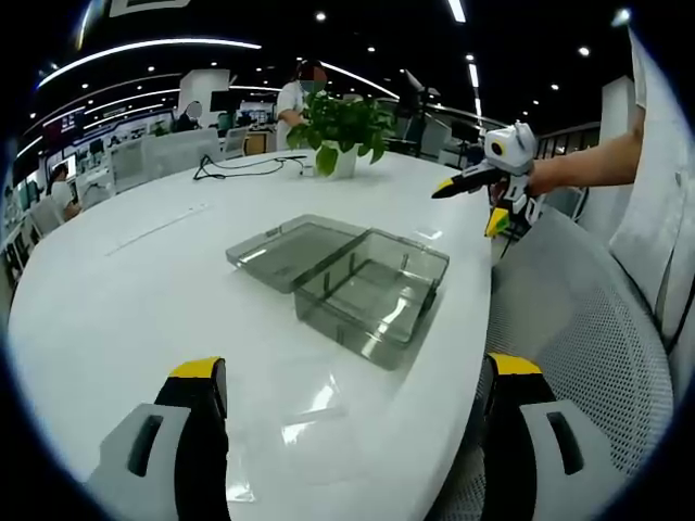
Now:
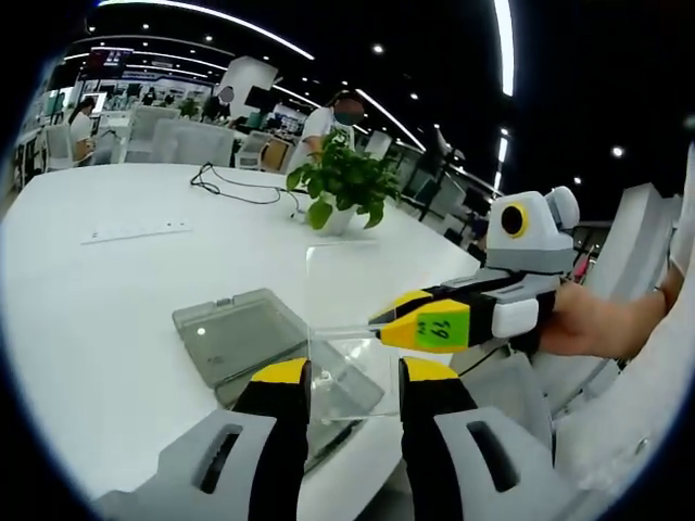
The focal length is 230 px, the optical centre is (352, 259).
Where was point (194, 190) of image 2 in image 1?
[201, 182]
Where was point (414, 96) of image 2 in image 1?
[371, 49]
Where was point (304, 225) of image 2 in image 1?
[314, 177]
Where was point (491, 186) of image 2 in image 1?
[474, 114]
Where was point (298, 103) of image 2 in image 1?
[259, 94]
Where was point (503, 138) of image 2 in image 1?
[471, 64]
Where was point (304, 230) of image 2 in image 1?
[316, 180]
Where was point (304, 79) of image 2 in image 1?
[258, 70]
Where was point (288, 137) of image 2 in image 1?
[262, 127]
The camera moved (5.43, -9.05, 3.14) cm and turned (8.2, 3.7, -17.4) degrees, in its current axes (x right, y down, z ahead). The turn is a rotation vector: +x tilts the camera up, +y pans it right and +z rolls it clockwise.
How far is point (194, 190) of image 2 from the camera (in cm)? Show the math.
Same point in image 1: (201, 182)
Lens distortion: too large to triangulate
Depth ≈ 59.9 cm
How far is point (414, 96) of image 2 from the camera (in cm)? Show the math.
Same point in image 1: (371, 49)
Lens distortion: too large to triangulate
Depth ≈ 362.4 cm
